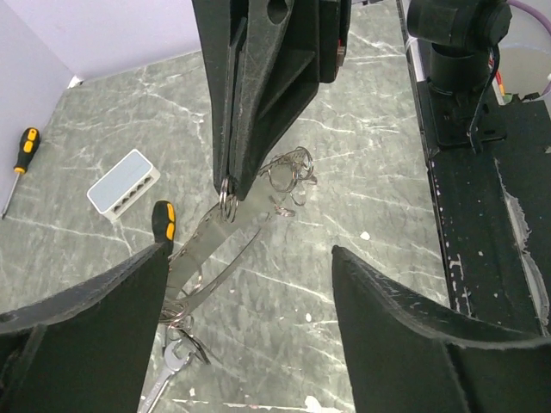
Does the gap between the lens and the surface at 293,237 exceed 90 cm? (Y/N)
N
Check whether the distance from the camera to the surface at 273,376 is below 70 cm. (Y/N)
Y
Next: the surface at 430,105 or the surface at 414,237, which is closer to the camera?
The surface at 414,237, it seems.
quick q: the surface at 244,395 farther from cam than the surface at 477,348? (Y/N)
Y
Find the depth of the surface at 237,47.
Close to 15.1 cm.
